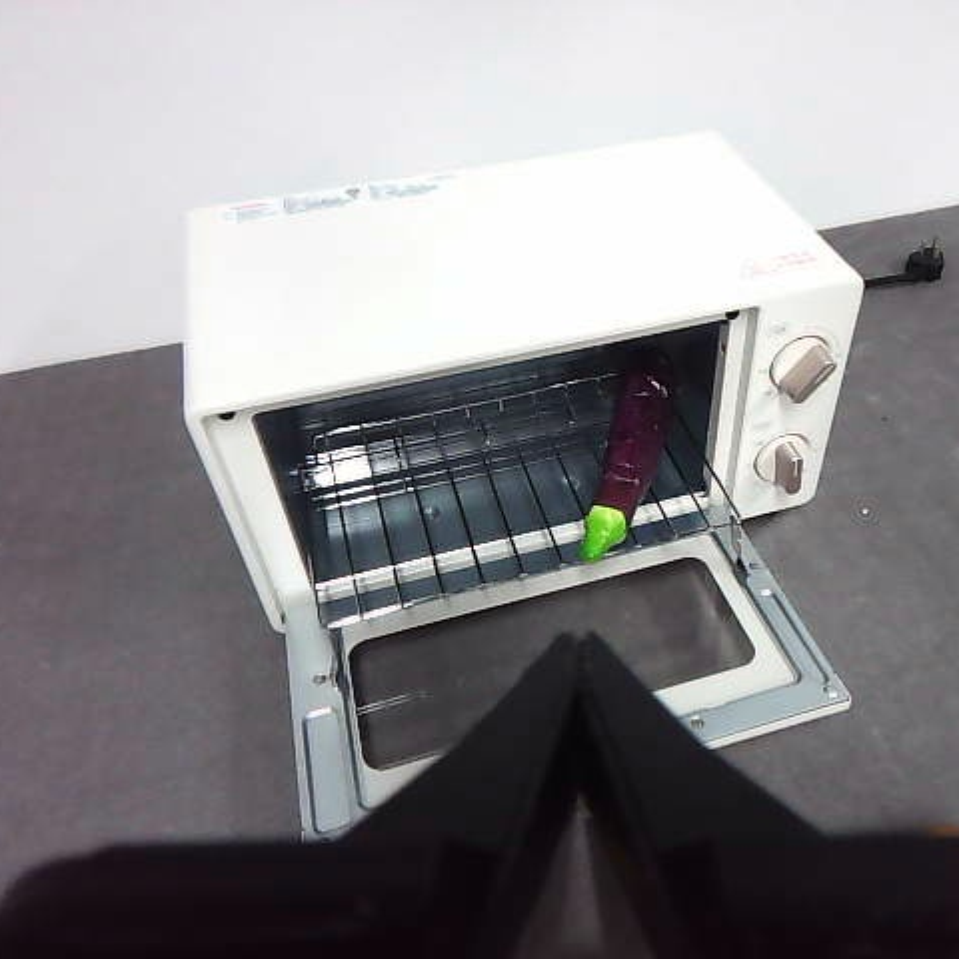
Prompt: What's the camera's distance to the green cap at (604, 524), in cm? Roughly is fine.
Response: I'd estimate 51 centimetres.

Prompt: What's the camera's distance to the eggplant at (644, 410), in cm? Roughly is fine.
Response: I'd estimate 54 centimetres.

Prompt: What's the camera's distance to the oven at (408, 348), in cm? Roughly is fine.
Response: I'd estimate 45 centimetres.

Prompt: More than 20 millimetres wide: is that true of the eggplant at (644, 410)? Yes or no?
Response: Yes.

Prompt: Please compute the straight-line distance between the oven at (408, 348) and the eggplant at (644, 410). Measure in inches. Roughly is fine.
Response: It's about 6 inches.

